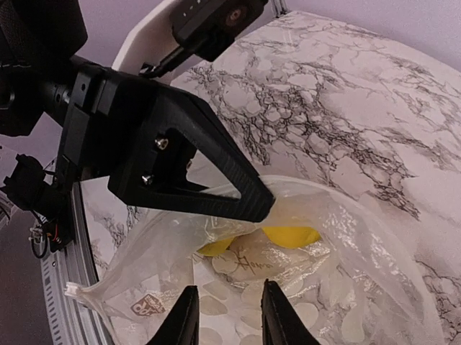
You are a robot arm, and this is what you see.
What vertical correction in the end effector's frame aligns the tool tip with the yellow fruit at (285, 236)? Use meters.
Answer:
Down 0.071 meters.
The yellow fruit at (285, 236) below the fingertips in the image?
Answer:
No.
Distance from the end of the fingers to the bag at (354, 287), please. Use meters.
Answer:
~0.185 meters.
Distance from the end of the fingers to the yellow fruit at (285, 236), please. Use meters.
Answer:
~0.149 meters.
